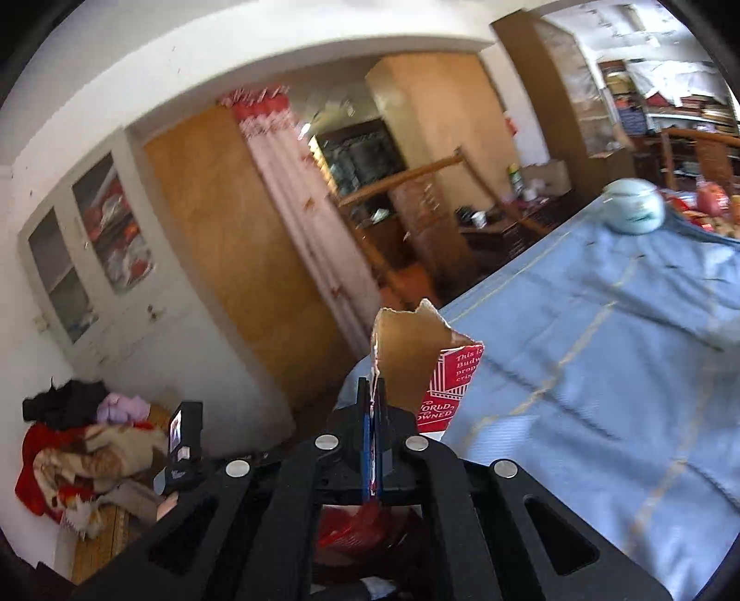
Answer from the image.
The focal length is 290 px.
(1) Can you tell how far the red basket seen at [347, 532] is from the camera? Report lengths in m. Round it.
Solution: 0.4 m
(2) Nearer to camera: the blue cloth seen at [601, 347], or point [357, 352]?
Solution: The blue cloth seen at [601, 347]
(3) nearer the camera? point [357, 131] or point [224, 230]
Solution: Point [224, 230]
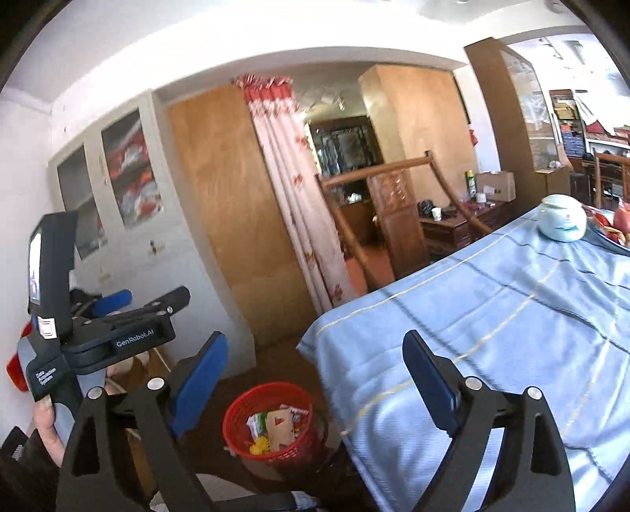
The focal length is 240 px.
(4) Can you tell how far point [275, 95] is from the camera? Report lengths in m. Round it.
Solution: 1.3 m
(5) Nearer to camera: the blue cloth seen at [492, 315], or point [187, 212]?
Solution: The blue cloth seen at [492, 315]
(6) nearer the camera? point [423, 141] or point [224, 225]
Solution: Point [224, 225]
